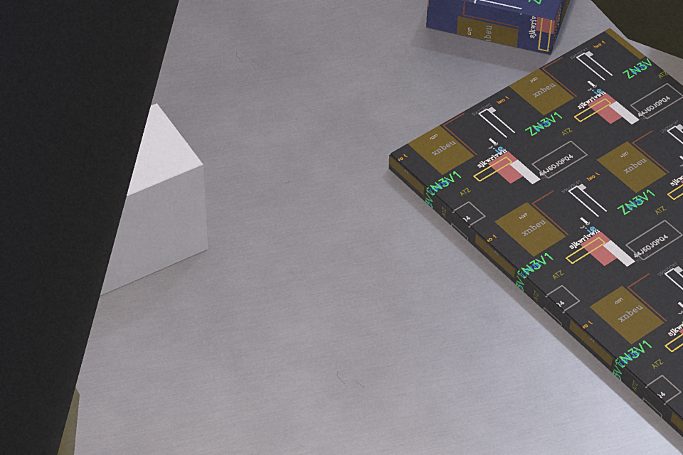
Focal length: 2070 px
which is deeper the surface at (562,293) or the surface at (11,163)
surface at (562,293)
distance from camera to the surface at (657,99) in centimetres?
117.4
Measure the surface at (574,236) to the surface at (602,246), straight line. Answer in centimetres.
1.6
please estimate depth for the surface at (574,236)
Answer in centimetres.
110.4
